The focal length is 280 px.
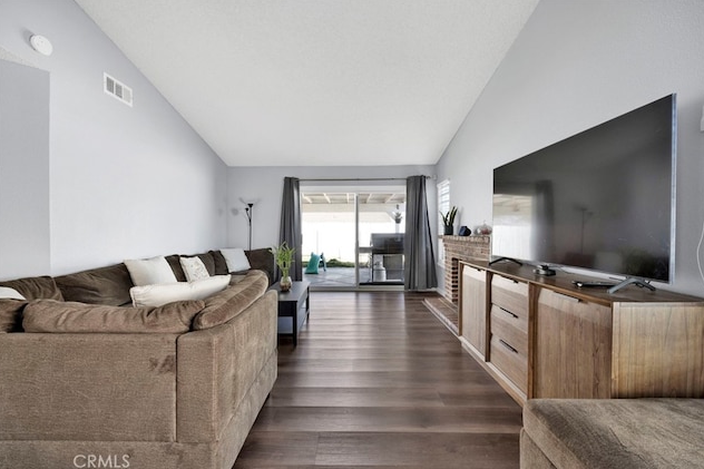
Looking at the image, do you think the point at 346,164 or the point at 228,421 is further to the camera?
the point at 346,164

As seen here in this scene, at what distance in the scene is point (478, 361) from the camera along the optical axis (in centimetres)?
250

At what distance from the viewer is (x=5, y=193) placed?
1977 millimetres

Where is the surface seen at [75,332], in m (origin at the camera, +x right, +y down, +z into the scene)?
(-1.12, 0.40, 1.15)

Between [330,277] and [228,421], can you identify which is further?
[330,277]

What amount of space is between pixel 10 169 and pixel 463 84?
165 inches

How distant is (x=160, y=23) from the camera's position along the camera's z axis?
261 centimetres

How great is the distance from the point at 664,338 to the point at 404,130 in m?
3.82

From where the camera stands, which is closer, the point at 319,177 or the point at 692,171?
the point at 692,171

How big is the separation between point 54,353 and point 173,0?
280cm

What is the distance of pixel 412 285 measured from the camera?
5.39 meters

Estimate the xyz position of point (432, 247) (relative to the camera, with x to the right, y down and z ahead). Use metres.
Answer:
(1.55, 0.26, 5.45)

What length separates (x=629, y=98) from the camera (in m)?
1.57

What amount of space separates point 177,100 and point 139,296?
3.31 meters

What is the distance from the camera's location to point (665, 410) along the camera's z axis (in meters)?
0.98

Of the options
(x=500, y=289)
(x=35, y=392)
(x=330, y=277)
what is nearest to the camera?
(x=35, y=392)

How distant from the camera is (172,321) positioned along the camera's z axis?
1.18m

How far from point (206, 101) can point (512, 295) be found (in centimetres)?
414

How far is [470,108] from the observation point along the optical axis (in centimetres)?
384

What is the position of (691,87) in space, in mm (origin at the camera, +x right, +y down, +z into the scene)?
(1526, -661, 1281)

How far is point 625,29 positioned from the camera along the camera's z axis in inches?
62.4

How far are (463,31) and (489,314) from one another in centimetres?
258

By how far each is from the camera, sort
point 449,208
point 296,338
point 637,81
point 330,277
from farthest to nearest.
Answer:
point 330,277
point 449,208
point 296,338
point 637,81
